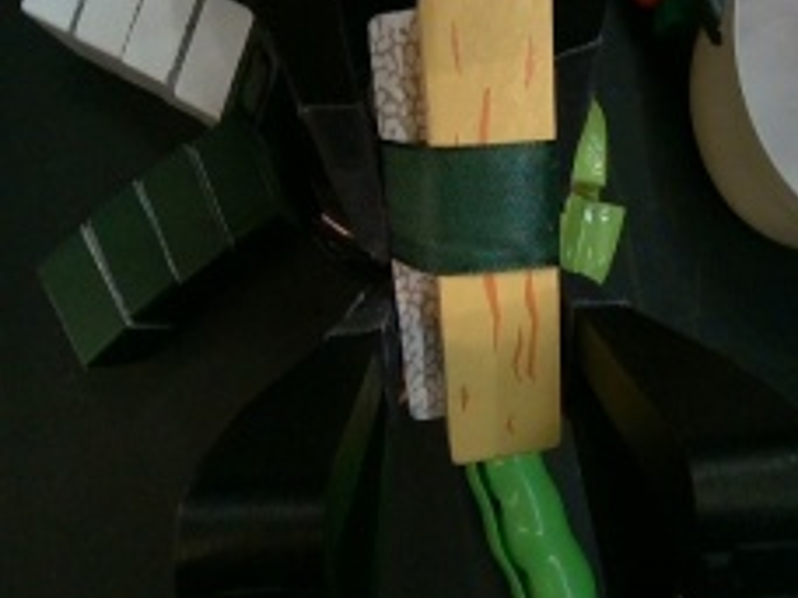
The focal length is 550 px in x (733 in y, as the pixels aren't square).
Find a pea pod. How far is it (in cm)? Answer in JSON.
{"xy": [547, 575], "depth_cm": 20.6}
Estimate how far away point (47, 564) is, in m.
0.225
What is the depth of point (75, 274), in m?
0.203
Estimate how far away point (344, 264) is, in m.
0.239
